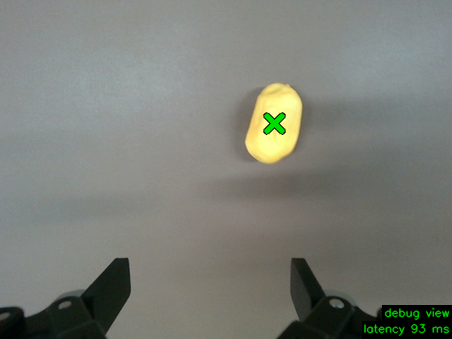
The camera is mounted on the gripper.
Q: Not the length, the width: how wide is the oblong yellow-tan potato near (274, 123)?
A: 6 cm
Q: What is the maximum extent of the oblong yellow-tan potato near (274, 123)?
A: 9 cm
